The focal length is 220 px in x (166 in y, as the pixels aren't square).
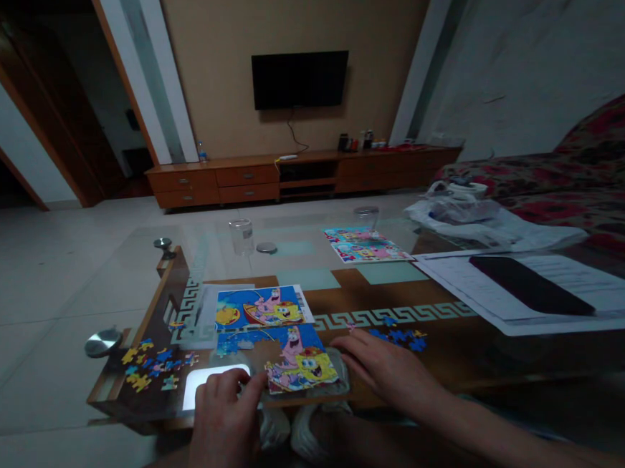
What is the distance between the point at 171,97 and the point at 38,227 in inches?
66.75

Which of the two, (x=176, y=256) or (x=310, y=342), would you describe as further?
(x=176, y=256)

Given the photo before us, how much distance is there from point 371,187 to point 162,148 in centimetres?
175.5

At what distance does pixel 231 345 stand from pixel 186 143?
1900mm

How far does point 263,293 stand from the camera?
0.428 metres

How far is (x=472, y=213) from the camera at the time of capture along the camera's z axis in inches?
26.68

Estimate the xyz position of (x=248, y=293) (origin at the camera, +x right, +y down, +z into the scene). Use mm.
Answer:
(-122, 154, 422)

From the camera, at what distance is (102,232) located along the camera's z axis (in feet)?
4.349

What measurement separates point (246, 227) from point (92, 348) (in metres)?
0.393

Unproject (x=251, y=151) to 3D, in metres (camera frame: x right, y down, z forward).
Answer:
(-0.504, -0.925, 1.814)

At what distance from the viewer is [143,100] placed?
1265 millimetres

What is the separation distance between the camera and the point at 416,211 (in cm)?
78.5

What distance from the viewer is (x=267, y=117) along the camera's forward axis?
5.622 ft

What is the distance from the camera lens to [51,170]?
1.350 meters

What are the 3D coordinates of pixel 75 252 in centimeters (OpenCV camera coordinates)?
(-144.6, 16.1, 106.6)

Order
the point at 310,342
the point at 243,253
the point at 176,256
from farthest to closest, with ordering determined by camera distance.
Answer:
the point at 176,256 → the point at 243,253 → the point at 310,342

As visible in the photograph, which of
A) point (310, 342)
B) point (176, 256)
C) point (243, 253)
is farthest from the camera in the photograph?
point (176, 256)

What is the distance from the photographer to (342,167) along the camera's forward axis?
178.6 cm

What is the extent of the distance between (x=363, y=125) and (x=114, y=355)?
246.9 centimetres

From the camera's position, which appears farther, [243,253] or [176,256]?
[176,256]

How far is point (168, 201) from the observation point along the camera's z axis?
149.1 cm

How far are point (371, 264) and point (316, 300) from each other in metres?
0.370
